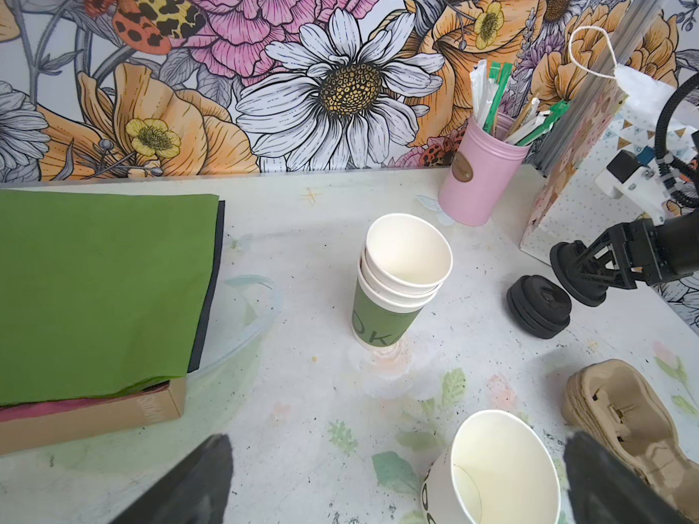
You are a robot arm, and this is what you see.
Q: What's the sideways correction so the jaws line up with the brown pulp cup carrier, in cm? No need to be exact.
A: 22 centimeters right
Q: how far do the fingers have to go forward to get to the brown pulp cup carrier
Report lengths in cm. No need to be exact.
A: 21 centimeters
